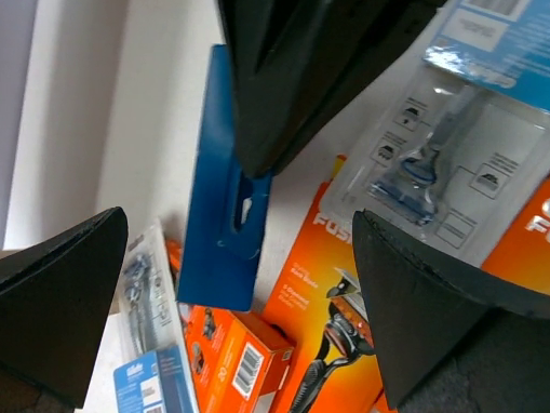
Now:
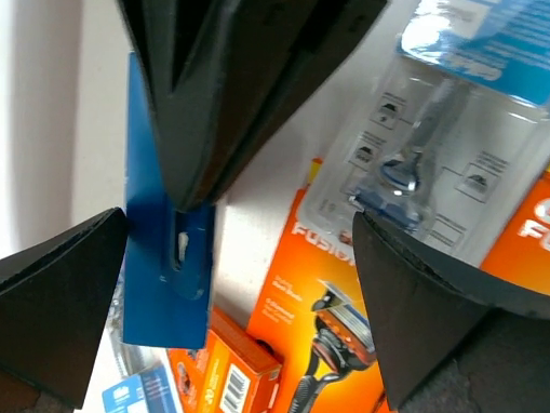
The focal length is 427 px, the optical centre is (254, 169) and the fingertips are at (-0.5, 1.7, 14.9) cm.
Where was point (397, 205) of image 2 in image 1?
[414, 198]
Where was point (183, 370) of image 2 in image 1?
[197, 349]
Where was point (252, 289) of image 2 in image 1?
[268, 278]
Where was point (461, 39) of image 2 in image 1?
[482, 51]
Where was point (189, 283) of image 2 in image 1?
[247, 244]
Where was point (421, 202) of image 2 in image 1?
[437, 196]
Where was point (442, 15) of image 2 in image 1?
[465, 30]
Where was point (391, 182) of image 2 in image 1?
[411, 176]
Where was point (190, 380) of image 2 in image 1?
[204, 358]
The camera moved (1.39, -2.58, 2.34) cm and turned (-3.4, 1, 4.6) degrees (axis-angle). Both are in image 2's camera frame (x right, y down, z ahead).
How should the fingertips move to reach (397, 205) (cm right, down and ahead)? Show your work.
In image 1: (414, 198)
Lens distortion: small
With the camera's turn undone = (414, 198) rotated by (3.4, -1, -4.6) degrees = (406, 160)
Disparity in y = 160 − 205 = -45 px
Pixels from centre = 160 − 169 = -9 px
Depth = (focal length × move down − pixels from centre × move ahead) / disparity = (427 × (-2.58) − (-9) × 2.34) / (-45) = (-1101.66 − (-21.06)) / (-45) = -1080.6 / (-45) = 24.0 cm
Right of the camera = (x − centre x) × depth / focal length = (397 − 254) × 24.0 / 427 = 8.0 cm
Down from the camera = (y − centre y) × depth / focal length = (205 − 169) × 24.0 / 427 = 2.0 cm
Offset = (right, down, depth) − fingertips = (8.0, 2.0, 24.0) − (-0.5, 1.7, 14.9) = (8.5, 0.3, 9.1) cm
Would the fingertips close on that exact spot? no
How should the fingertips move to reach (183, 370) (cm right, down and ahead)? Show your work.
In image 1: (197, 349)
Lens distortion: small
With the camera's turn undone = (197, 349) rotated by (3.4, -1, -4.6) degrees = (204, 324)
Disparity in y = 324 − 370 = -46 px
Pixels from centre = 324 − 169 = 155 px
Depth = (focal length × move down − pixels from centre × move ahead) / disparity = (427 × (-2.58) − 155 × 2.34) / (-46) = (-1101.66 − 362.7) / (-46) = -1464.36 / (-46) = 31.8 cm
Right of the camera ≈ -5.4 cm
Down from the camera ≈ 15.1 cm
Offset = (right, down, depth) − fingertips = (-5.4, 15.1, 31.8) − (-0.5, 1.7, 14.9) = (-4.9, 13.4, 16.9) cm
Would the fingertips close on that exact spot? no
